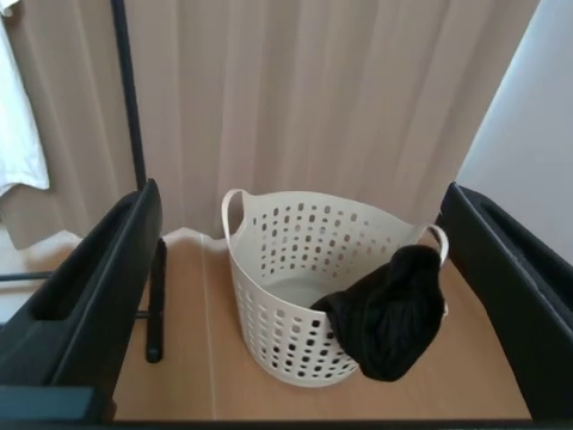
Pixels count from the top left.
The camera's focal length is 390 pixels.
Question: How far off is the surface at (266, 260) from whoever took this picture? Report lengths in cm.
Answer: Maybe 108.5 cm.

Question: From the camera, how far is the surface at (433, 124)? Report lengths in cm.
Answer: Looks like 121.6 cm.

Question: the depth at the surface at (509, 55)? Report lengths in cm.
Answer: About 111.0 cm.

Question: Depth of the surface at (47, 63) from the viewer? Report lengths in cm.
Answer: That's 87.6 cm.

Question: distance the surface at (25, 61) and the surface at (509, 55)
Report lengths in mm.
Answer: That's roughly 1260 mm.

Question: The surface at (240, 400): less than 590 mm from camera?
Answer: No

